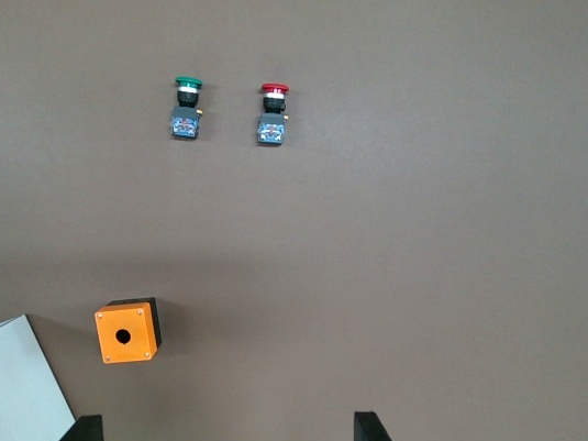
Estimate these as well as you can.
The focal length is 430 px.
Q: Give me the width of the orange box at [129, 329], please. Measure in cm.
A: About 8.3 cm, judging by the image.
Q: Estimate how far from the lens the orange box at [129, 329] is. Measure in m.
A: It's about 0.603 m away.
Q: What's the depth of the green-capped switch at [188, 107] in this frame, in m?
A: 0.589 m or so.
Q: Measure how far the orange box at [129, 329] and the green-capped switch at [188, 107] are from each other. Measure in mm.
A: approx 323 mm
